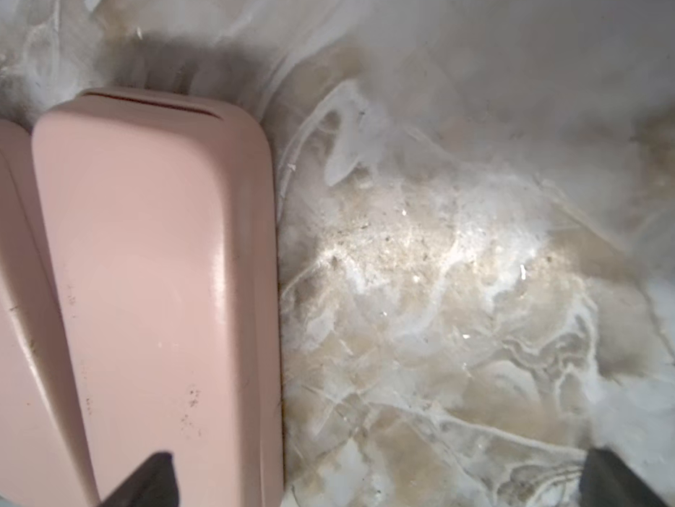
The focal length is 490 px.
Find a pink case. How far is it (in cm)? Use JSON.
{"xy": [155, 168], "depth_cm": 12.8}
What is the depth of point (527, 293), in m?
0.14
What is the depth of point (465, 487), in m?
0.17
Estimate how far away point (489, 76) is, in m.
0.12
